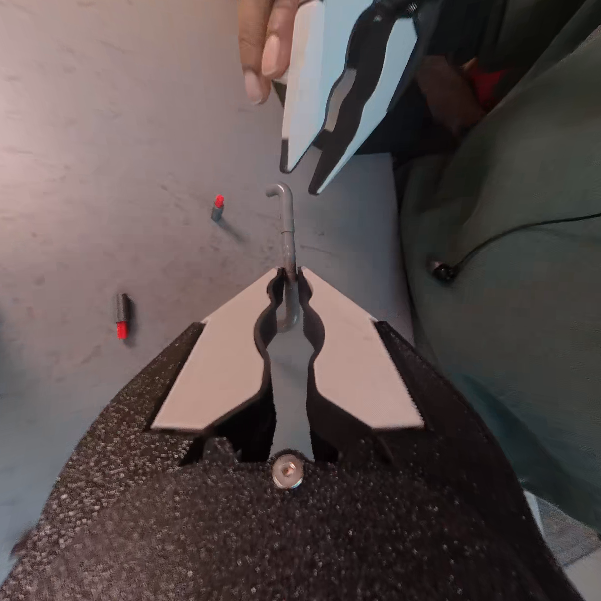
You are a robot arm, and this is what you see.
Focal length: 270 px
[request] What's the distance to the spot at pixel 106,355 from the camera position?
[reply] approx. 146 millimetres
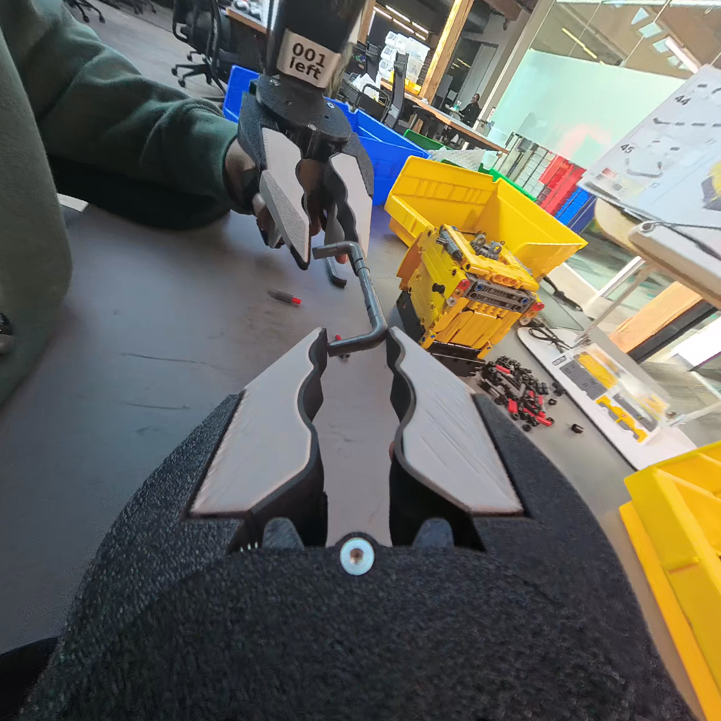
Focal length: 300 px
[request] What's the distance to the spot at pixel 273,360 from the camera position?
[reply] approx. 233 millimetres
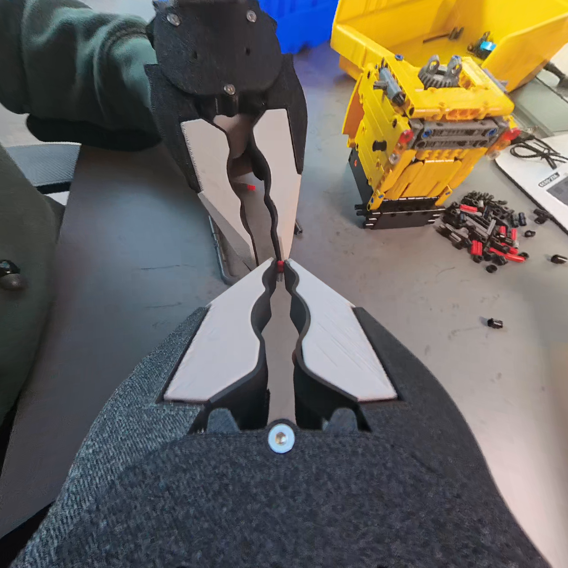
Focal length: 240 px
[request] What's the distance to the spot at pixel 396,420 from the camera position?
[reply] approx. 59 millimetres
